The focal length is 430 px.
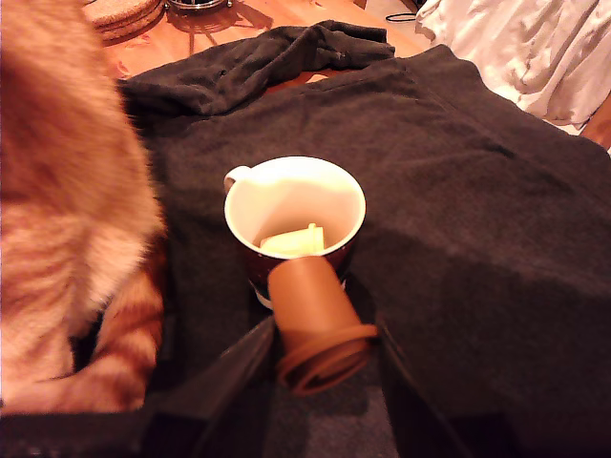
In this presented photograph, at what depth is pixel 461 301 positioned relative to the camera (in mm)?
295

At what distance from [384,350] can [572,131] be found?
55.1cm

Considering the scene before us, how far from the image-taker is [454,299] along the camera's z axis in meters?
0.30

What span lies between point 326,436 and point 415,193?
20.2cm

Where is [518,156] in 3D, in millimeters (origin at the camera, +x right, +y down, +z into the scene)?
(184, -66, 378)

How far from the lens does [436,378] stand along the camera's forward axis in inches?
3.44

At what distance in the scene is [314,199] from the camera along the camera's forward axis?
0.29m

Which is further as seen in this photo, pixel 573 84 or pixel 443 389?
pixel 573 84

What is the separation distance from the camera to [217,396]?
0.270 feet

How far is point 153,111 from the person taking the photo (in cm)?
40.6

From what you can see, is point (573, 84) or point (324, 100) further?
point (573, 84)

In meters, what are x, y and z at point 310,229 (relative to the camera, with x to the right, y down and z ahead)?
(0.001, -0.002, 0.280)

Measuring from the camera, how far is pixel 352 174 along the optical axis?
371 millimetres

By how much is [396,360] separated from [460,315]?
0.21 meters

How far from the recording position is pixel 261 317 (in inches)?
11.33

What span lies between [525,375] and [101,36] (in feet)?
1.79

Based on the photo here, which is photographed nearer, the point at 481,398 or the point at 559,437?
the point at 559,437

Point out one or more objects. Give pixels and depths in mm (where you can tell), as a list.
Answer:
- cream-white coffee capsule (295, 240): 271 mm
- coffee cup (295, 204): 293 mm
- orange cat (67, 191)
- brown capsule (313, 310): 119 mm
